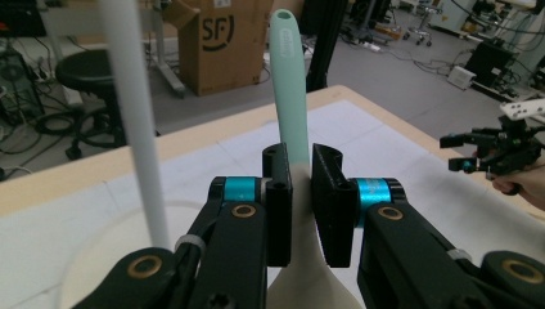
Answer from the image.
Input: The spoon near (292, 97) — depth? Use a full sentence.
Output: From the viewpoint of this photo, the spoon near (292, 97) is 0.12 metres away.
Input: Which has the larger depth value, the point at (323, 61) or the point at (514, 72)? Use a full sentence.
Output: Given the point at (323, 61) and the point at (514, 72), the farther one from the lens is the point at (514, 72).
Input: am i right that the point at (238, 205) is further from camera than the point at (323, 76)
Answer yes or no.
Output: No
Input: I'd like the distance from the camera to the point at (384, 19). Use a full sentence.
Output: Along the camera's viewing axis, the point at (384, 19) is 3.76 metres out.
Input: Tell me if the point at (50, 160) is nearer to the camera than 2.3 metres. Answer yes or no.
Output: Yes
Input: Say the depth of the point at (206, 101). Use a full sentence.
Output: The depth of the point at (206, 101) is 1.83 metres.
